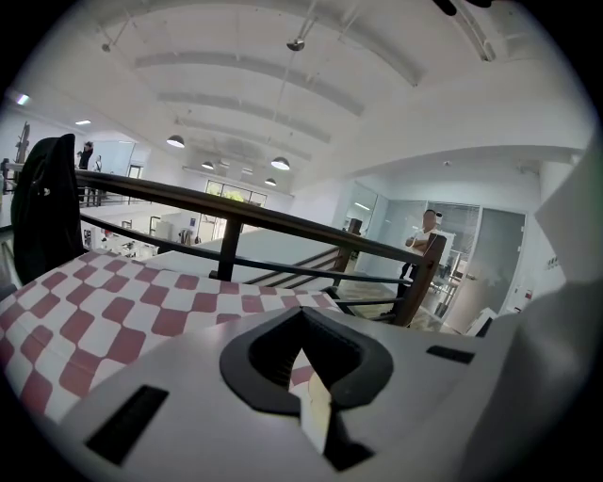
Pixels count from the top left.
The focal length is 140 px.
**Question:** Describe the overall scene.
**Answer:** This is a fisheye view of a bright indoor space with a high, ribbed ceiling and hanging lamps, seen from beside a railing. A checkered surface and gripper parts fill the foreground. A person stands beyond the railing on the right, near glass panels, and another figure is visible far off on the left.

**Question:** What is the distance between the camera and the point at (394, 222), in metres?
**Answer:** Approximately 3.34 m.

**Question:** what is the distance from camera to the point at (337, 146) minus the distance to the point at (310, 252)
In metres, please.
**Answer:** Approximately 1.00 m.

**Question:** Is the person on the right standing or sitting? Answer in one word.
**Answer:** Standing

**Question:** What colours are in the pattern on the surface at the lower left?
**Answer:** The pattern is dark red and white.

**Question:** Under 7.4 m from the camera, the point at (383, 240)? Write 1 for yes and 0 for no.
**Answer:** 1

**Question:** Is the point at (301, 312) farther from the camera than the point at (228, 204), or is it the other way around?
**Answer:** The point at (228, 204).

